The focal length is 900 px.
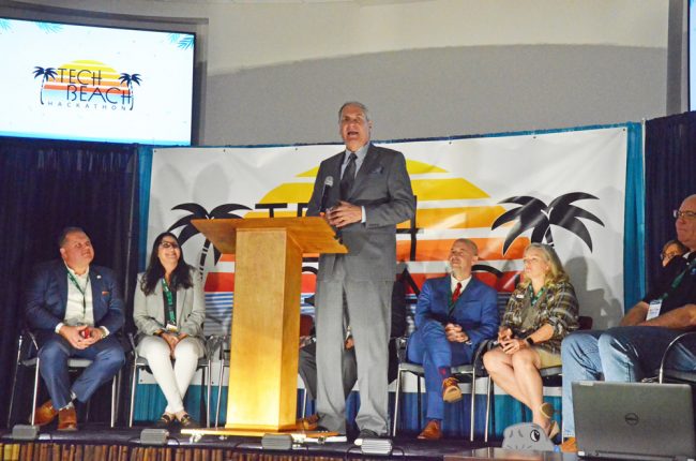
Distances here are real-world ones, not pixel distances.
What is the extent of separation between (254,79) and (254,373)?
11.8 ft

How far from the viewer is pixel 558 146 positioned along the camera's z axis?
19.0ft

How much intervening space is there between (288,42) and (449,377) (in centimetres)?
308

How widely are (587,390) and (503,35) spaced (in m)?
3.70

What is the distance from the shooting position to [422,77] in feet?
21.7

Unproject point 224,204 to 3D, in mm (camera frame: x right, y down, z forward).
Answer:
(-892, -189, 6480)

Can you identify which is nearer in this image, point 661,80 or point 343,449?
point 343,449

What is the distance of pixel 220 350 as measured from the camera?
593cm

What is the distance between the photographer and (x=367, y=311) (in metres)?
4.34

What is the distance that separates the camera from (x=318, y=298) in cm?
443

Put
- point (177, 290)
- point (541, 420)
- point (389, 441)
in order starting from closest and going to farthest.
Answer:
point (389, 441) < point (541, 420) < point (177, 290)

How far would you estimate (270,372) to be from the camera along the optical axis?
150 inches

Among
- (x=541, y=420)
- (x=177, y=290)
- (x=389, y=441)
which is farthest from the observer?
(x=177, y=290)

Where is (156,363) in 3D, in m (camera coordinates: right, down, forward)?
(-1.17, 0.82, 5.50)

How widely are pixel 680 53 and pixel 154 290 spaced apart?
12.4ft

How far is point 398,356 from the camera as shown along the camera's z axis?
215 inches

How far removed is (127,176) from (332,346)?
9.47ft

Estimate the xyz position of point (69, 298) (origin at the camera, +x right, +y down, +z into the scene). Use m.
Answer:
(-1.78, 0.43, 5.73)

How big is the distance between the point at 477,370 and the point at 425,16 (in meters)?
2.83

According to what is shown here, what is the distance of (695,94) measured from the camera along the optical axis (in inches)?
225

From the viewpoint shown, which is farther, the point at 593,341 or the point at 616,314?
the point at 616,314

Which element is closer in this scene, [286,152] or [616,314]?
[616,314]

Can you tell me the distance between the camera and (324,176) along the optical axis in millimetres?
4648
